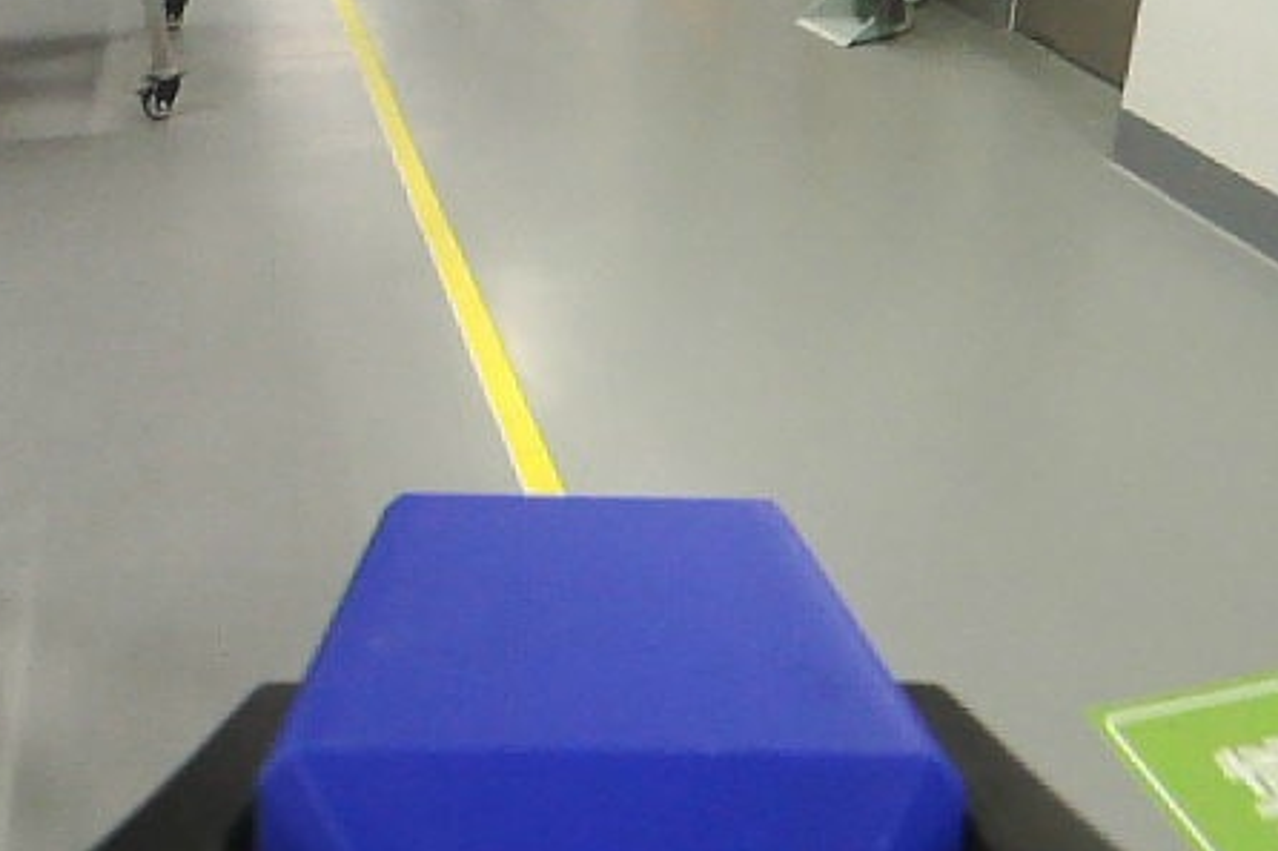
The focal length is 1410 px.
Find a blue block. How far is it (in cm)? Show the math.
Location: (606, 786)
Edge pixels: (261, 845), (954, 772)
Apparent span = sqrt((954 - 261)^2 + (845 - 772)^2) = 697 px
Actual span: about 4.4 cm
Distance = focal length * actual span / apparent span = 1410 * 4.4 / 697 = 8.9 cm
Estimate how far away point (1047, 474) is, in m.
1.94
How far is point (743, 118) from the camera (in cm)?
315.6
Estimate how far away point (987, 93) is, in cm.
330.9
